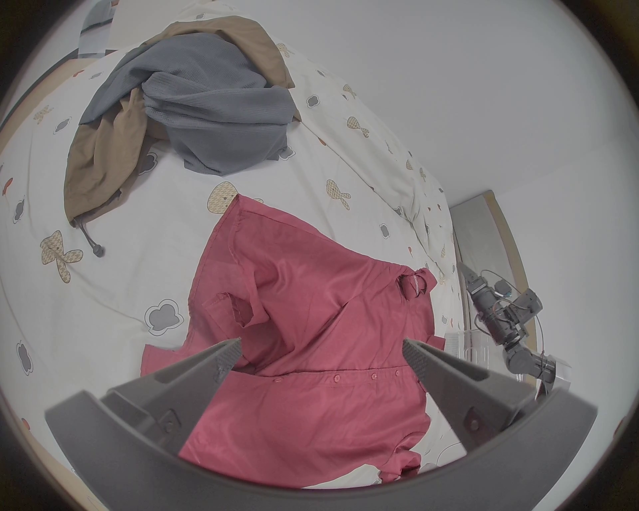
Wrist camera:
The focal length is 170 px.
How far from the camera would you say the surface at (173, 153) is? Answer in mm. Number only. 192
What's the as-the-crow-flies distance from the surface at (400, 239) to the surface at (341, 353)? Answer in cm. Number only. 40.3
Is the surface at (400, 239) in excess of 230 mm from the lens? yes
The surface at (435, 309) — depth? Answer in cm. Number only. 54.6
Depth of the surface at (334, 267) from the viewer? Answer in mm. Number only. 270
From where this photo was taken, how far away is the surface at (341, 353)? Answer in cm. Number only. 25.9
